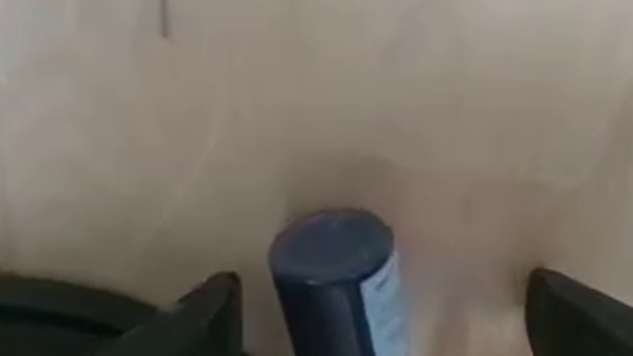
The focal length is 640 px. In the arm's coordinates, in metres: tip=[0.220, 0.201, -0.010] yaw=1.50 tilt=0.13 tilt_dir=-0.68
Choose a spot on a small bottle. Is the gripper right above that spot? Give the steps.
Small bottle: at (335, 254)
Spot straight below the gripper: (387, 305)
Offset right in the picture: about -0.008 m
Offset up in the picture: about 0.017 m
Picture right, in the arm's axes = (cos(yaw), sin(yaw)) = (cos(1.50), sin(1.50)) = (0.071, 0.997)
Picture up, in the arm's axes = (-sin(yaw), cos(yaw)) = (-0.997, 0.071)
Move = offset right * picture right + offset up * picture up = -0.008 * (0.071, 0.997) + 0.017 * (-0.997, 0.071) = (-0.018, -0.007) m
New position = tip + move = (0.220, 0.201) + (-0.018, -0.007) = (0.202, 0.194) m
Distance to move = sqrt((-0.018)^2 + (-0.007)^2) = 0.019 m
Lined up (within 0.02 m)? 0.019 < 0.02, so yes
